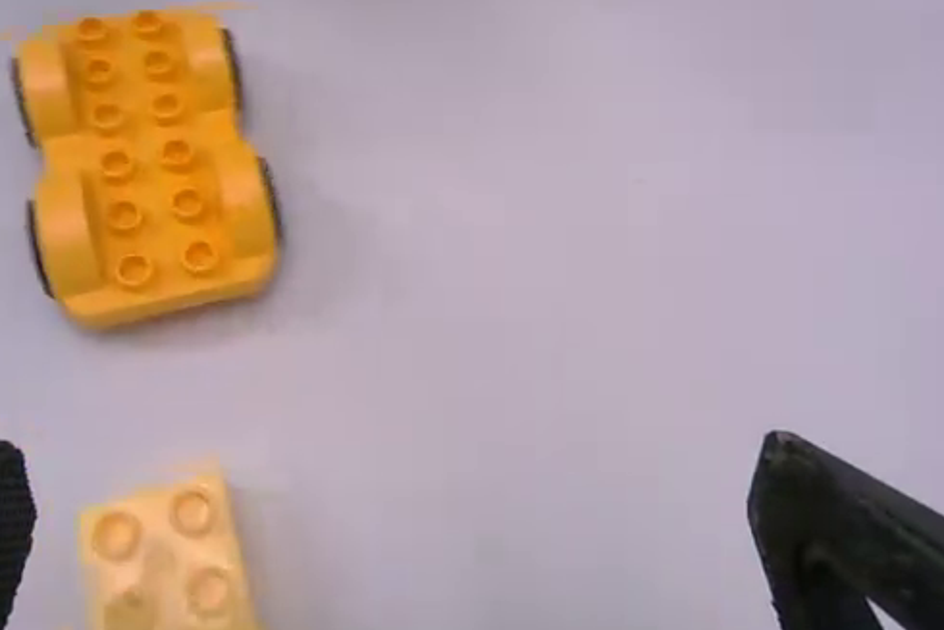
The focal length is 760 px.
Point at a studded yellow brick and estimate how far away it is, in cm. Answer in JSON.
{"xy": [160, 550], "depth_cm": 16.0}
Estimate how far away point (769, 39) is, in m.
0.30
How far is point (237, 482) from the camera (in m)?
0.19
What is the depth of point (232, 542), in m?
0.16
